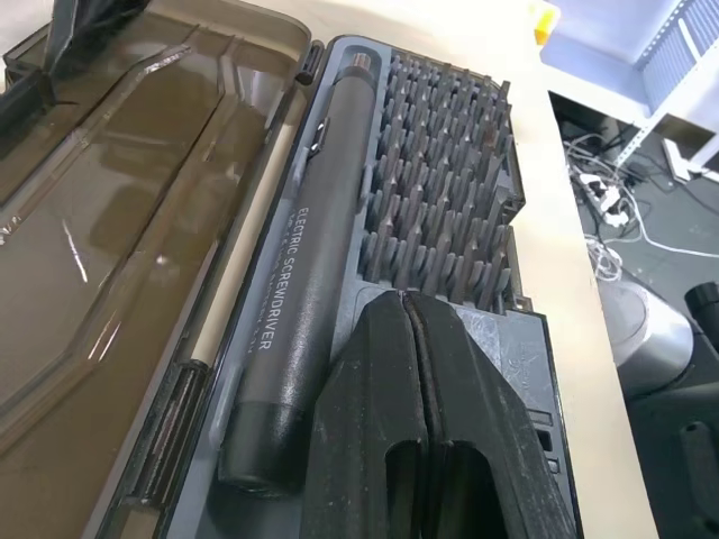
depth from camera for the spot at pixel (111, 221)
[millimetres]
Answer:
about 119 millimetres
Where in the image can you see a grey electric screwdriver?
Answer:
(305, 282)
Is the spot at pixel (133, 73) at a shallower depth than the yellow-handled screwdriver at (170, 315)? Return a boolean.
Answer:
not found
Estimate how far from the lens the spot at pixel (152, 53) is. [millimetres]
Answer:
about 166 millimetres
